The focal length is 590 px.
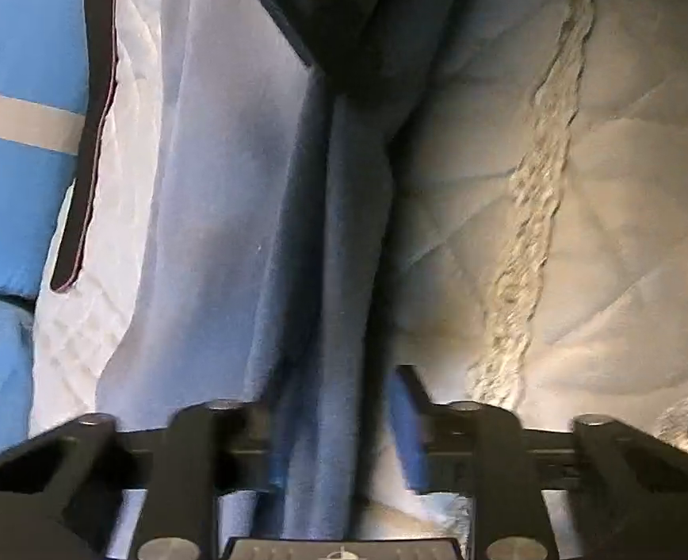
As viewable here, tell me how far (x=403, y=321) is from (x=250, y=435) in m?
0.08

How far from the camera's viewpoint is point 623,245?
15.6 centimetres

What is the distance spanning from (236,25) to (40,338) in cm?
46.4

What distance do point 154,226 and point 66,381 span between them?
25.7cm

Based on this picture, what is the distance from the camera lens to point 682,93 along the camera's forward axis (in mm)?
153

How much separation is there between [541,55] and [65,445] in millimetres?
162

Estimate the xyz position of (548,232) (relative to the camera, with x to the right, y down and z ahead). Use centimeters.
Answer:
(5.8, -1.3, 16.1)

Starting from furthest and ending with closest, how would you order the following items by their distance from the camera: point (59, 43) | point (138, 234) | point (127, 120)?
point (59, 43), point (127, 120), point (138, 234)

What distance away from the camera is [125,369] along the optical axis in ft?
0.87

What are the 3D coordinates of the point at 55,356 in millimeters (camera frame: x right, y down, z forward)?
(-270, 75, 507)

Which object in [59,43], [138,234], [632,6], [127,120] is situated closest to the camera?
[632,6]

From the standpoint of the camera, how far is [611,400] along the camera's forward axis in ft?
0.51

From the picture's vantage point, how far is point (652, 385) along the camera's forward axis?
0.507 ft

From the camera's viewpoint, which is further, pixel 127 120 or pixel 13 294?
pixel 13 294

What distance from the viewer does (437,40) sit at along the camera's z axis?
0.17 metres

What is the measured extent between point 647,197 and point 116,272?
1.236 feet

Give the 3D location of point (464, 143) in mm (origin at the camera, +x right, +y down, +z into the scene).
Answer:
(37, -41, 173)

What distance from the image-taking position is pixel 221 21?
0.24m

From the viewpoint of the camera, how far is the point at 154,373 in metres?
0.24

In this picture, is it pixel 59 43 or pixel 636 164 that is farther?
pixel 59 43

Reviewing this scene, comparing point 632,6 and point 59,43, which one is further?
point 59,43

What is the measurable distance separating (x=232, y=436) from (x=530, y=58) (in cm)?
13.7

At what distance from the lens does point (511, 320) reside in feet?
0.54
